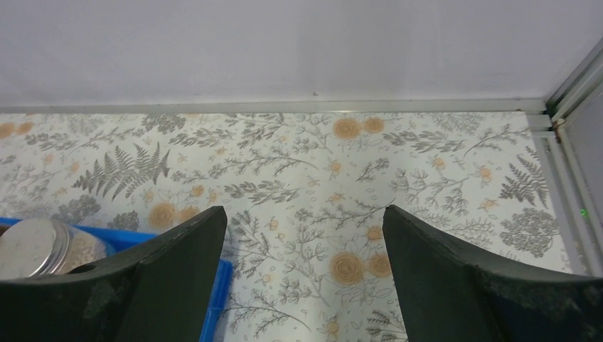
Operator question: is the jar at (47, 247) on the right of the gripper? No.
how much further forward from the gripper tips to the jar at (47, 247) 3.2 centimeters.
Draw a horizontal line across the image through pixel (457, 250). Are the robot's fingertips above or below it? Above.
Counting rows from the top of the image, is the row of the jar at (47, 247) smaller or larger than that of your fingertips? Larger.
